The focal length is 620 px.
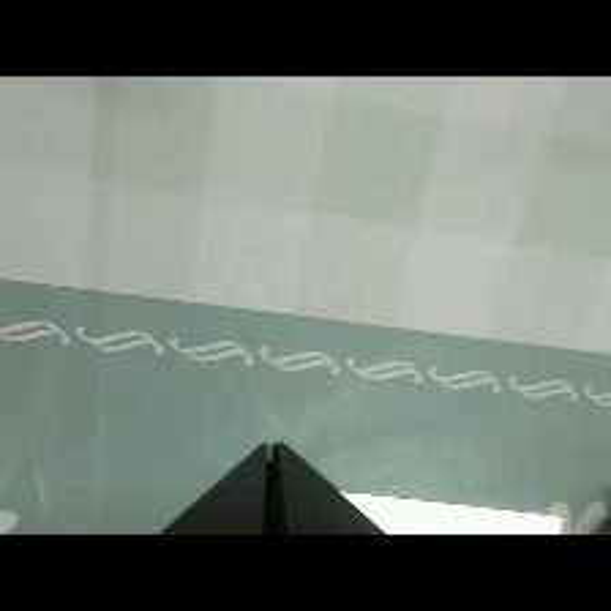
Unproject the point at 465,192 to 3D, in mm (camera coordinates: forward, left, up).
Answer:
(247, -79, 58)

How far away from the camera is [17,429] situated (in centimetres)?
26.7

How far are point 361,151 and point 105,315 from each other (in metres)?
0.119

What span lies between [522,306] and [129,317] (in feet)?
0.550

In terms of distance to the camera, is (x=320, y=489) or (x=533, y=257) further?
(x=533, y=257)

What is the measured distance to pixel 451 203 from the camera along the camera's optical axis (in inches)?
9.78

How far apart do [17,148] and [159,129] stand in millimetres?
50

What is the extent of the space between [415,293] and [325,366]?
0.049 m

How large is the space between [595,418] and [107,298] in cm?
23.3

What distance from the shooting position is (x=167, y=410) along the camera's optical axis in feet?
0.891

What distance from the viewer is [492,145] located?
241 millimetres

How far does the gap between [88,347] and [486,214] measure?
6.70 inches

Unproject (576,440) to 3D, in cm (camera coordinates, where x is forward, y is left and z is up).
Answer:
(30.5, -15.1, -4.9)

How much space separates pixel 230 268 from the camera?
24.9 centimetres

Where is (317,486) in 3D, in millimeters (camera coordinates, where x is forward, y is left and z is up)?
(158, -13, -37)

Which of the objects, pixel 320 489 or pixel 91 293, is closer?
pixel 320 489

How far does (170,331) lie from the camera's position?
25.7 cm

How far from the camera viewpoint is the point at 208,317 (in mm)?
256

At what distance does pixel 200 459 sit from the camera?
0.284 meters

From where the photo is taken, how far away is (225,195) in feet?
0.776

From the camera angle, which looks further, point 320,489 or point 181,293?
point 181,293
